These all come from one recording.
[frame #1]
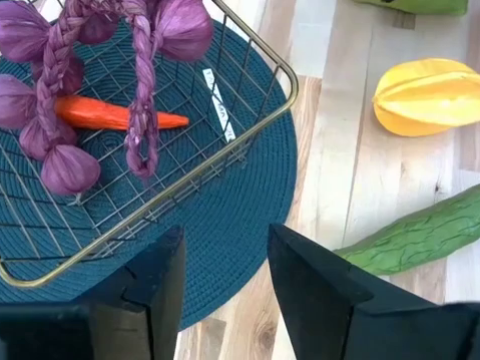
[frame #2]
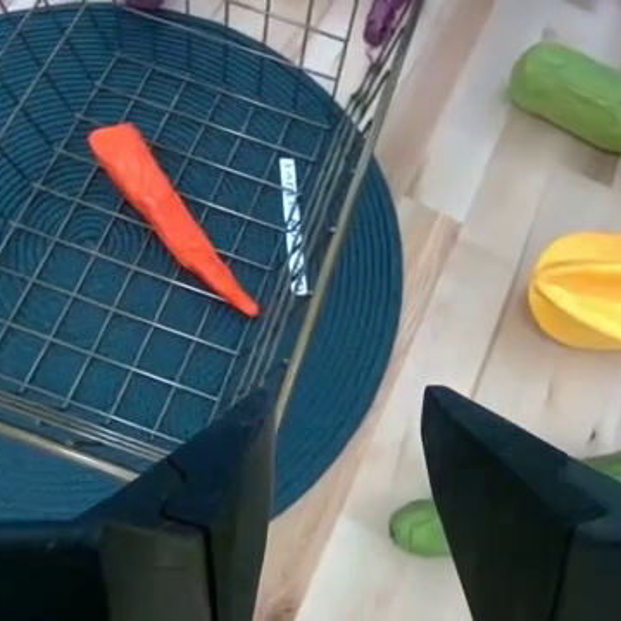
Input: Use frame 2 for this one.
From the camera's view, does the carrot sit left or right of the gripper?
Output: left
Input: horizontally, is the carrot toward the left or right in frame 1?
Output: left
